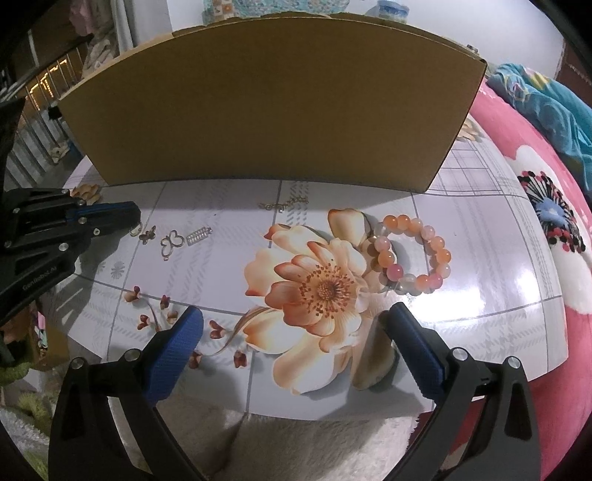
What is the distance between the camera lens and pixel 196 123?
0.12 metres

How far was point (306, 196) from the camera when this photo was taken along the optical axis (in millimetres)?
154

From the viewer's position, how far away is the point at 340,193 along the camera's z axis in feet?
0.51

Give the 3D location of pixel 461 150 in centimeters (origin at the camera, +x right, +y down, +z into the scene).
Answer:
(17.3, -9.7, 17.1)

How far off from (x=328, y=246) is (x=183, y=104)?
0.12 metres

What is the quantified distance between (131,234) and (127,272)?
33 mm

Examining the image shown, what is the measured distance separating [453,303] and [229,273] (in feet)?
0.45

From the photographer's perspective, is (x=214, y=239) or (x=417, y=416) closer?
(x=417, y=416)

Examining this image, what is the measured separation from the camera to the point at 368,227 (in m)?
0.14

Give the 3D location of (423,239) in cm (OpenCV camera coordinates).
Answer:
(8.6, -0.4, 13.4)

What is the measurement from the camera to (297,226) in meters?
0.14

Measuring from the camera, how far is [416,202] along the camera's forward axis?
0.491 ft

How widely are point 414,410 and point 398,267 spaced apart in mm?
83

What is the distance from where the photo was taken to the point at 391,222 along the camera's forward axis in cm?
13.5

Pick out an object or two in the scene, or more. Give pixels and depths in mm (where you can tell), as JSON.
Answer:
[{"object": "flowered table", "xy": [481, 240], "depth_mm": 124}, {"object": "thin gold chain", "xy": [283, 205]}, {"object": "white fluffy rug", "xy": [296, 441]}, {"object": "large open cardboard box", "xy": [274, 103], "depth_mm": 105}, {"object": "pink flowered bedspread", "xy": [547, 215]}]

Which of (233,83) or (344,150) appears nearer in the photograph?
(233,83)

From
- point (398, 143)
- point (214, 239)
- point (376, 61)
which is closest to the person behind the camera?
point (376, 61)

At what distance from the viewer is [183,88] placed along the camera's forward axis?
93 millimetres
